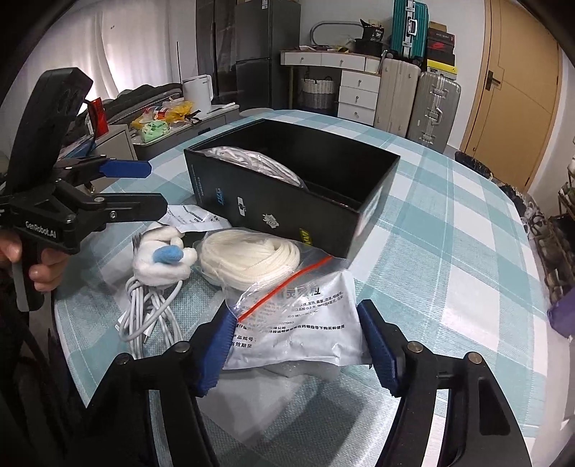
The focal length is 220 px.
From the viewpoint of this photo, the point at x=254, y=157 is 18.5 cm away.
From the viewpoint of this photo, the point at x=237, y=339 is 10.0 cm away.
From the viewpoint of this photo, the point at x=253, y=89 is 188.1 cm away.
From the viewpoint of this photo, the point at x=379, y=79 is 130.1 cm away.
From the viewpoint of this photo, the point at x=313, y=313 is 11.2 cm away.
